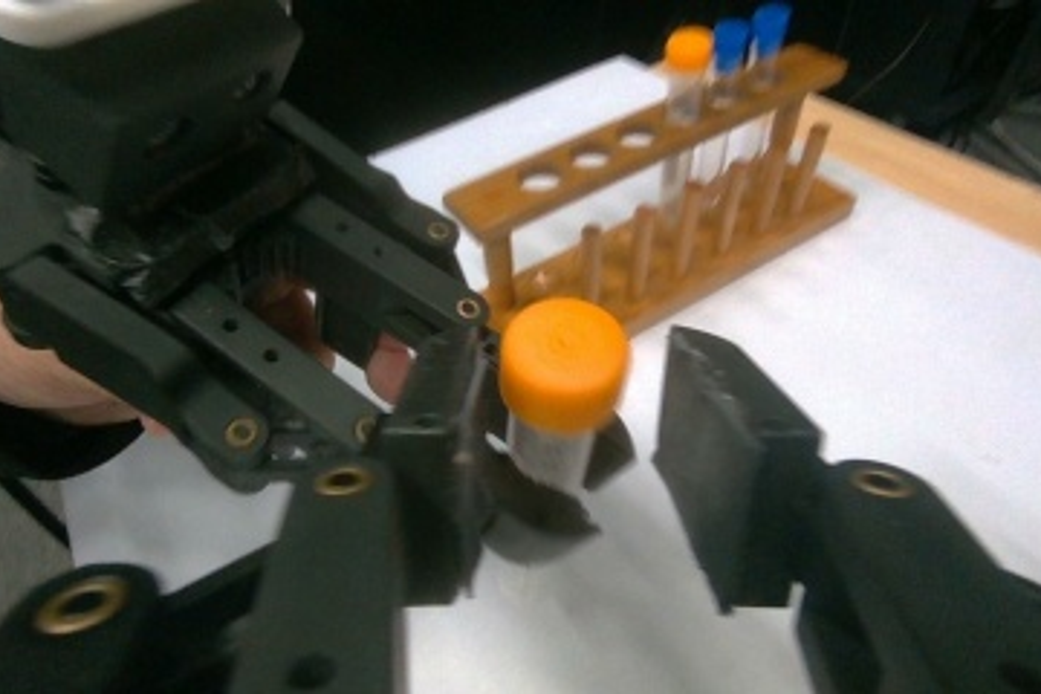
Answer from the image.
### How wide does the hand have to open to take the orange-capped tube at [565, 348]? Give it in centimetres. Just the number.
2.0

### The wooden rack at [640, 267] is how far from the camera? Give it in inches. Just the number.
12.3

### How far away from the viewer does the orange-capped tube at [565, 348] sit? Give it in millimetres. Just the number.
101

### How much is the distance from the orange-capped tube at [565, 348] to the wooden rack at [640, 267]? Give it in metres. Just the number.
0.223

